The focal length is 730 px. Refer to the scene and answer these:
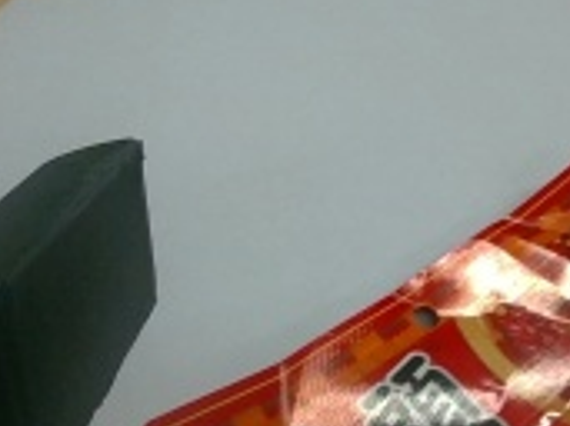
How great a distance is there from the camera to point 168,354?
20.0cm

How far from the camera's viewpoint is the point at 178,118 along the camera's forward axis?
27.0 centimetres

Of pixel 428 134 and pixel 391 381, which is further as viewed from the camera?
pixel 428 134

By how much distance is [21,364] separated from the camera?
0.071m

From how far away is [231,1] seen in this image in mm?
329

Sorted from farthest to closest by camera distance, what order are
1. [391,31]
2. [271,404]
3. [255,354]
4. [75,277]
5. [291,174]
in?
[391,31], [291,174], [255,354], [271,404], [75,277]

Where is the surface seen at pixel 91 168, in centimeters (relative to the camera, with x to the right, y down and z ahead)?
(-2.4, -0.6, 9.3)

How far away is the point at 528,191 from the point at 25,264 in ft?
0.698

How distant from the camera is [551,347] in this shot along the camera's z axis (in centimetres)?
19.5

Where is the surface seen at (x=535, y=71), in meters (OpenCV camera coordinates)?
(0.109, -0.062, 0.305)

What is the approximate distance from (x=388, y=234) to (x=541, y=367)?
67 millimetres

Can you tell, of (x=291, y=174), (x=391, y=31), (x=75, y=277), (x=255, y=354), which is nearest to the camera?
(x=75, y=277)

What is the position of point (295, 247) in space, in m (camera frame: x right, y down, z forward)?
(0.004, 0.011, 0.229)

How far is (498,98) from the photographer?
0.291 metres

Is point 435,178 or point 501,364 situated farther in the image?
point 435,178

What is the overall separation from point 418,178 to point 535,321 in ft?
0.237

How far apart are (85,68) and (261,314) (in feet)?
0.440

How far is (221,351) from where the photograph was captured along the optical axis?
0.661 feet

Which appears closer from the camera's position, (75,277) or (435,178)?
(75,277)

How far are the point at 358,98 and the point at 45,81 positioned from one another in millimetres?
117

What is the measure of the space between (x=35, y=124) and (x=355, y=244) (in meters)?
0.120

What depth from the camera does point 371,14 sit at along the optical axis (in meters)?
0.330

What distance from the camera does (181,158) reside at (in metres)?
0.255
